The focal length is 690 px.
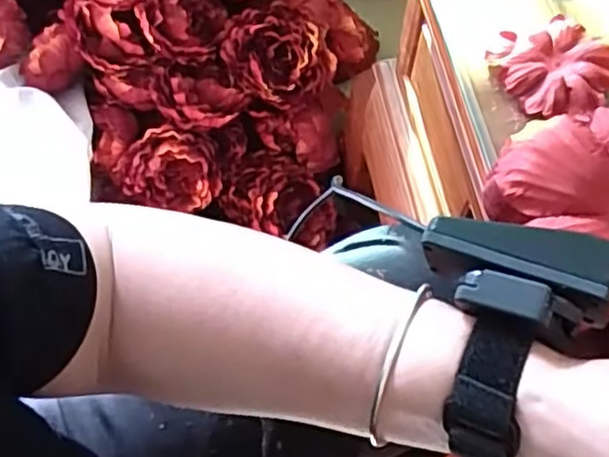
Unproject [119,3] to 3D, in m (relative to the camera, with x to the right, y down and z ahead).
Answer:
(-0.206, -0.249, 0.732)

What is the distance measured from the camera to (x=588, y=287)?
0.25 meters

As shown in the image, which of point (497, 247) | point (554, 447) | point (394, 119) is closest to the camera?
point (554, 447)

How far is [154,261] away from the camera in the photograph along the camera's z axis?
304 millimetres

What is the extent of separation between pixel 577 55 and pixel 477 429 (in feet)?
0.93

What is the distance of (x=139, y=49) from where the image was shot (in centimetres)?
77.7

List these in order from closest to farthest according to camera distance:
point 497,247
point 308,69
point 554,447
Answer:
point 554,447 < point 497,247 < point 308,69

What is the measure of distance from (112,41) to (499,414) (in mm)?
658

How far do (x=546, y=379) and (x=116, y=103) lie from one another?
68.7cm

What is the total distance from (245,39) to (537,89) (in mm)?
406

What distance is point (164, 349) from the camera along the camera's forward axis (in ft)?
1.00

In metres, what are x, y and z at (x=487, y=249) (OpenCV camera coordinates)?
(0.069, 0.007, 0.263)

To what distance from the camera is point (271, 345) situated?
0.921 ft

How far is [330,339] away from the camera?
0.895ft

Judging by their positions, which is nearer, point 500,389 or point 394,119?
point 500,389

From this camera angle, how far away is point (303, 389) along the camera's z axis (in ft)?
0.94

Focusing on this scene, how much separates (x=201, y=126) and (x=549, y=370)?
0.59 m

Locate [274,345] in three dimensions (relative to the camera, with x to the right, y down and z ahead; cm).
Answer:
(-1.2, 4.5, 28.1)

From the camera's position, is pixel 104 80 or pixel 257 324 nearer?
pixel 257 324

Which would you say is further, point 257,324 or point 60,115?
point 60,115

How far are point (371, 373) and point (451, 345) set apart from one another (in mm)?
33

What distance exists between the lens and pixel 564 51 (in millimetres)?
438

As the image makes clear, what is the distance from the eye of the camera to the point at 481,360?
251 mm
